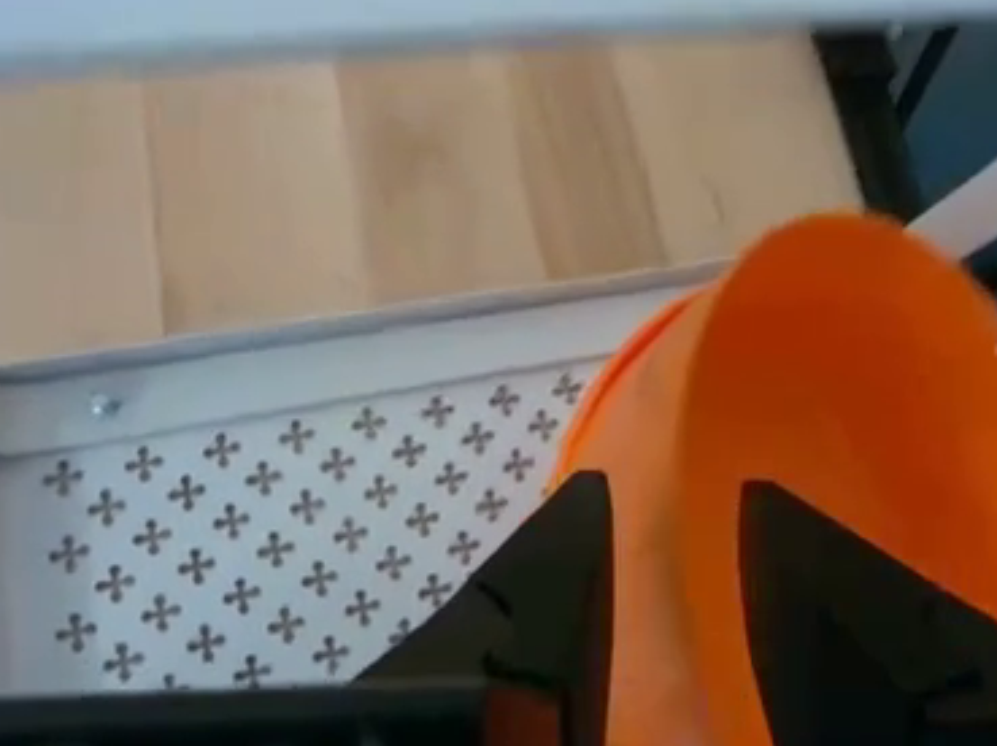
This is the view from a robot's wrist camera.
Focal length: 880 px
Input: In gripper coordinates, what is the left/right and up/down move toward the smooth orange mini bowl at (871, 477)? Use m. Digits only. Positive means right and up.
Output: [0.046, -0.031]
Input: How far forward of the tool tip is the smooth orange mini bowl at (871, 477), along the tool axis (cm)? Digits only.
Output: 7.0
